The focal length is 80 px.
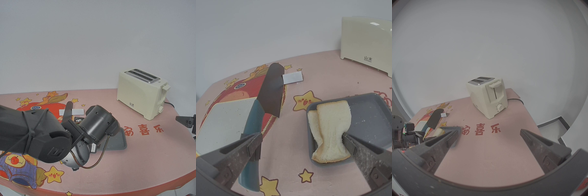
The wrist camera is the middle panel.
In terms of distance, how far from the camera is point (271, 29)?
1.012 feet

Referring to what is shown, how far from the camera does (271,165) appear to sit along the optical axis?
0.11 metres

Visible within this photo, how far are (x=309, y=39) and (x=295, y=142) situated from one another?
1.354 ft

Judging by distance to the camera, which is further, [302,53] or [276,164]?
[302,53]

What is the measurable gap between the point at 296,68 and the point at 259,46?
249 mm

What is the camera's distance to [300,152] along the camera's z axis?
0.12 meters

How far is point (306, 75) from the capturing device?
0.26 meters

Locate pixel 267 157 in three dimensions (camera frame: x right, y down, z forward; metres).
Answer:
(-0.045, 0.099, 0.121)

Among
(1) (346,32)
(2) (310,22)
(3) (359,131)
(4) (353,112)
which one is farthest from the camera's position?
(2) (310,22)

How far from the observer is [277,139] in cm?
14.1

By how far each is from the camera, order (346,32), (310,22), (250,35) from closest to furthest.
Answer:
(346,32)
(310,22)
(250,35)

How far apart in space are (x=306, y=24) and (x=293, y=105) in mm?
360

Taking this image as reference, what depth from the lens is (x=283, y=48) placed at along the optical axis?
0.38m

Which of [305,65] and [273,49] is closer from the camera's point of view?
[305,65]

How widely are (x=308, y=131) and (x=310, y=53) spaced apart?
38.5 centimetres

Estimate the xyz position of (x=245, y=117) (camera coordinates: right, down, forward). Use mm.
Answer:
(-122, 49, 192)

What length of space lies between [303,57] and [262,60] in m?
0.23

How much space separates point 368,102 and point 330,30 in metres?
0.36

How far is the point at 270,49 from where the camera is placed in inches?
14.98

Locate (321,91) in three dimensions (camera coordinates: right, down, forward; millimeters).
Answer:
(65, -15, 195)

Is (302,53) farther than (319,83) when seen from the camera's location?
Yes

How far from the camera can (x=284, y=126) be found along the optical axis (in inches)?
6.16

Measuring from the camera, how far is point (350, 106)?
14.5 centimetres
